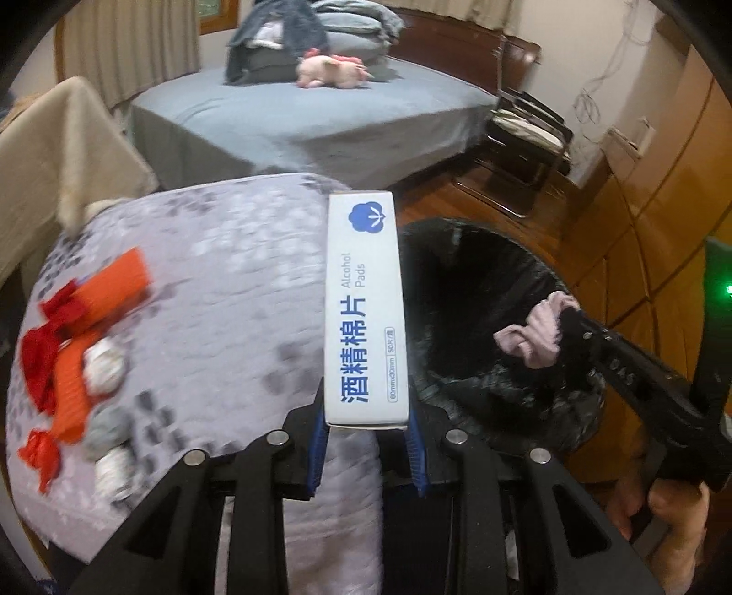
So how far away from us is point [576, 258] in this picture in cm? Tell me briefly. 91 centimeters or so.
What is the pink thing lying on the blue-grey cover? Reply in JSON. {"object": "plush toy"}
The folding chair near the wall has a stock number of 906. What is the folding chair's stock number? The folding chair's stock number is 906.
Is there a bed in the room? Yes, there is a bed at the back of the room.
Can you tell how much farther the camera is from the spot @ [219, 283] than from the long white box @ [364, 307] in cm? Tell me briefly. Approximately 19 centimeters.
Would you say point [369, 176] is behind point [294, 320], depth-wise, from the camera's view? yes
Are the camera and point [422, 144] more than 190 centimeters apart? no
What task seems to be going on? Items such as socks and a small box seem to be being picked up and sorted with a hand-held gripper.
